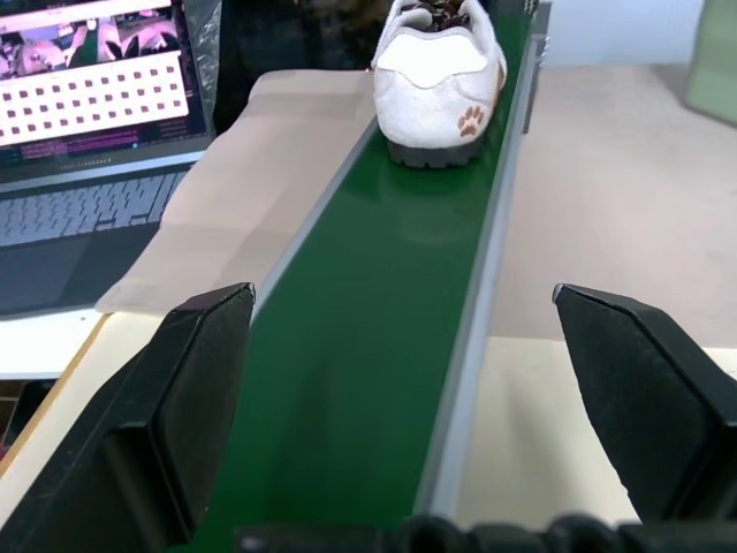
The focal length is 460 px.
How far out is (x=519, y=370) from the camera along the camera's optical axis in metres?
0.223

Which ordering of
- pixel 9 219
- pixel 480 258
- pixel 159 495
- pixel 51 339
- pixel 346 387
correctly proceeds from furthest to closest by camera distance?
pixel 9 219
pixel 51 339
pixel 480 258
pixel 346 387
pixel 159 495

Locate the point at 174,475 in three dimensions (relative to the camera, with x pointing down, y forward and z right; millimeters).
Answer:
(28, 63, -28)

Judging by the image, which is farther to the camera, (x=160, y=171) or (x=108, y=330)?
(x=160, y=171)

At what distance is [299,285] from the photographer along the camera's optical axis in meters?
0.168

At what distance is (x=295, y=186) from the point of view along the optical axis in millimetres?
361

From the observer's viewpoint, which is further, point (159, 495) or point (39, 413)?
point (39, 413)

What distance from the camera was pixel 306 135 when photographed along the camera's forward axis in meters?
0.419

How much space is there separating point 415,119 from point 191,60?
1.492 feet

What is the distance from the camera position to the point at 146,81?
21.25 inches

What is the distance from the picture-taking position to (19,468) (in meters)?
0.200

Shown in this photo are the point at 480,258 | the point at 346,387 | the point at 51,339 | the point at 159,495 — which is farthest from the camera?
the point at 51,339

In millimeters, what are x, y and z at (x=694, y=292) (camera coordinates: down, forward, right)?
(8, 251, 182)

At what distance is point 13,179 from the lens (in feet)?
1.760

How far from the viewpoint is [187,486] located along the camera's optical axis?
0.066 meters

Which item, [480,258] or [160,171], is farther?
[160,171]

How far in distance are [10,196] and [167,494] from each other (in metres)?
0.621

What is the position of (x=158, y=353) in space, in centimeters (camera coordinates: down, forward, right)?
(1.2, 7.0, -3.3)

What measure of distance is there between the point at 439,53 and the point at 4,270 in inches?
18.35

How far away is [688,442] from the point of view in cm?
6.4

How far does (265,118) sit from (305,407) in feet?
1.281

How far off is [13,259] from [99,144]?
0.568 ft

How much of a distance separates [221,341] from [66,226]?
498 millimetres
